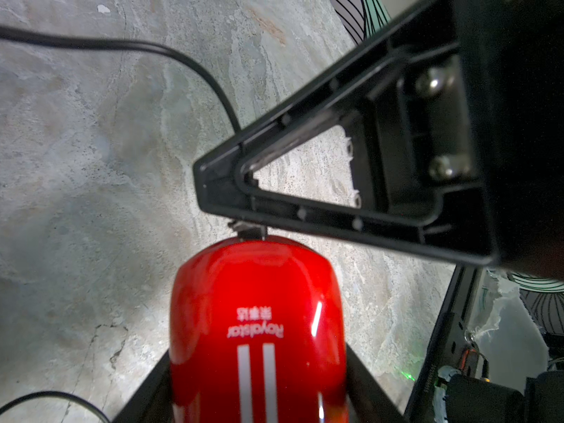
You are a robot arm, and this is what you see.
depth of the glossy red electric shaver @ (255, 316)
Give it in mm.

63 millimetres.

depth of point (311, 202)
Give it in mm.

72 millimetres.

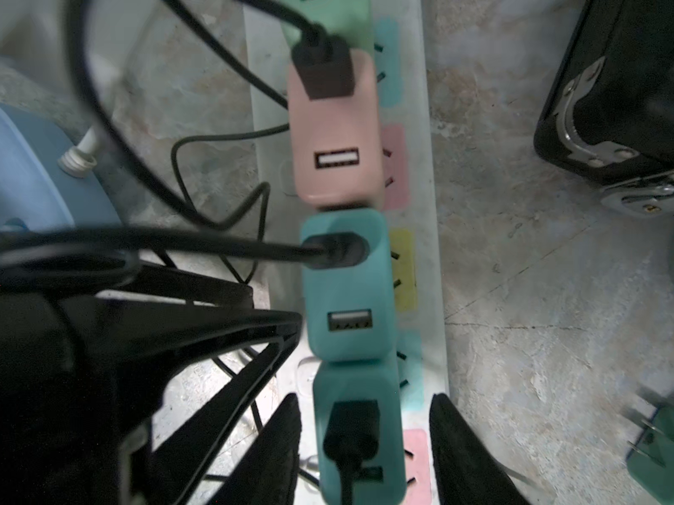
depth of the teal charger @ (381, 385)
Give it in mm.

79 millimetres.

depth of the power strip @ (417, 168)
Give it in mm.

121 millimetres.

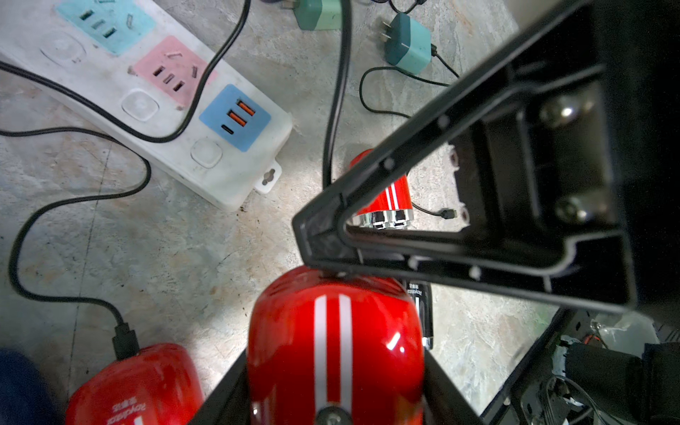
depth of the electric shaver @ (333, 343)
Give it in mm.

64 millimetres.

depth of point (74, 160)
Give it in mm.

146 millimetres.

